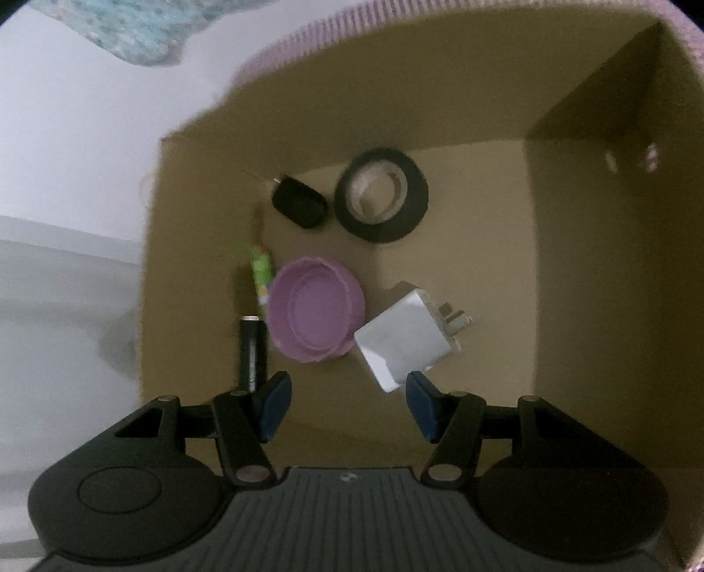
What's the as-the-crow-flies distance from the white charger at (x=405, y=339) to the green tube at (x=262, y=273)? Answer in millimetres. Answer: 131
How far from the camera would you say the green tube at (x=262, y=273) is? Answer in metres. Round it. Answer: 0.25
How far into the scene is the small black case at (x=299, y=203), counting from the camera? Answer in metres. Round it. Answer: 0.25
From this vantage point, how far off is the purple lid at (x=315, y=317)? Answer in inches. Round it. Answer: 9
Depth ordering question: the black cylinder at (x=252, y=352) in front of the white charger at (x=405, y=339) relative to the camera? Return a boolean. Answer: False
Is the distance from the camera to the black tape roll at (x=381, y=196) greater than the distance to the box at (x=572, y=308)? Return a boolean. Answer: True
